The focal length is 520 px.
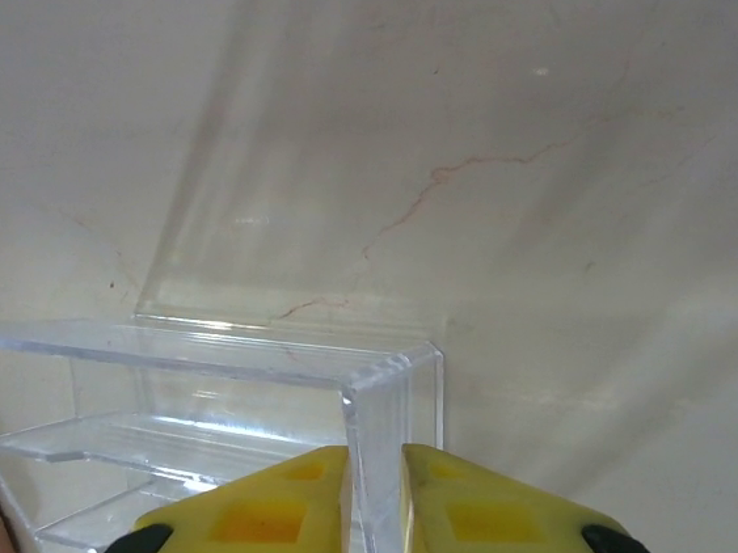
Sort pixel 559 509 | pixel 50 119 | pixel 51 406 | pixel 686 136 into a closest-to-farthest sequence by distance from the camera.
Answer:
pixel 559 509
pixel 686 136
pixel 50 119
pixel 51 406

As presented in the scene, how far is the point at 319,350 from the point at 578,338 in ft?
0.236

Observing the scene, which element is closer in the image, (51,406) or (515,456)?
(515,456)

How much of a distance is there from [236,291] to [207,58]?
6.6 cm

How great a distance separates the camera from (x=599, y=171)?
0.116m

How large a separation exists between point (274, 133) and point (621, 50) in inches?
3.33

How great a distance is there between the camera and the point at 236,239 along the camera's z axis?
0.151 m

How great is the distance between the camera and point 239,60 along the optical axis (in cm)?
13.6

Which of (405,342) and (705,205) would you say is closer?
(705,205)

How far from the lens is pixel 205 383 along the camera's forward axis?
170 millimetres

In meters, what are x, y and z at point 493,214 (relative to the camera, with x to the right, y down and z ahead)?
(0.030, -0.015, 0.126)

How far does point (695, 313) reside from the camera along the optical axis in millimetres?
118

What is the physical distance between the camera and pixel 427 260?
0.135 m

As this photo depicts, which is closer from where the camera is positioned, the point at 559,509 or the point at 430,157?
the point at 559,509

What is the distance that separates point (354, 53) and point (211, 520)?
107 millimetres

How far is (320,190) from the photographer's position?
139 millimetres

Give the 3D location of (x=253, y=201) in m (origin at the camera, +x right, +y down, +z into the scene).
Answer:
(-0.033, -0.021, 0.146)

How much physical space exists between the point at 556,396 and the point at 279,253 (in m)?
0.085

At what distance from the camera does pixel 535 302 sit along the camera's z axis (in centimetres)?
12.9

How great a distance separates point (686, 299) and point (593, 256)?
0.075 feet

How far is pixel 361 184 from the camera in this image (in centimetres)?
13.5

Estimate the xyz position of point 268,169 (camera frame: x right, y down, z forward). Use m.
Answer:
(-0.028, -0.029, 0.142)

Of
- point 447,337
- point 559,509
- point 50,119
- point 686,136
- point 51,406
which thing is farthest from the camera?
point 51,406
